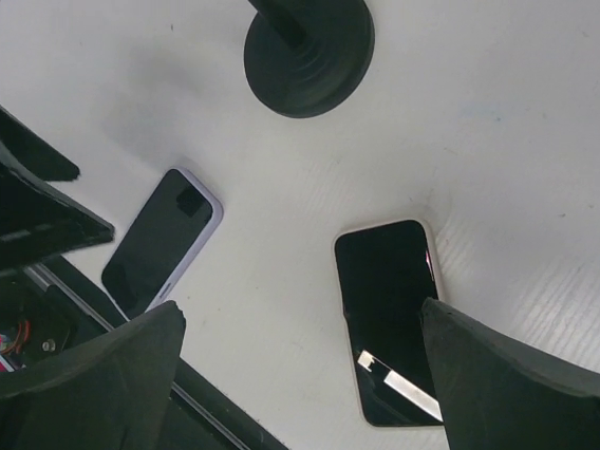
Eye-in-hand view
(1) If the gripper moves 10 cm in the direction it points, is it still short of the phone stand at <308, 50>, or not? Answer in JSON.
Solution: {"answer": true}
